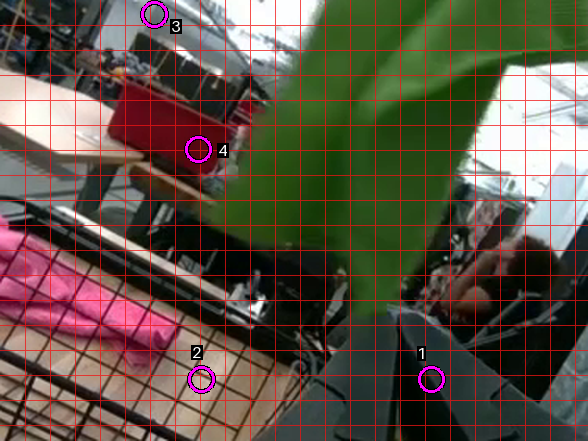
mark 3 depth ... 4.957 m
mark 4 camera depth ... 2.172 m
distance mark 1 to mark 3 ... 5.343 m
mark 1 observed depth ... 0.074 m
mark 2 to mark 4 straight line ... 1.653 m
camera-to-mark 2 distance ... 0.601 m
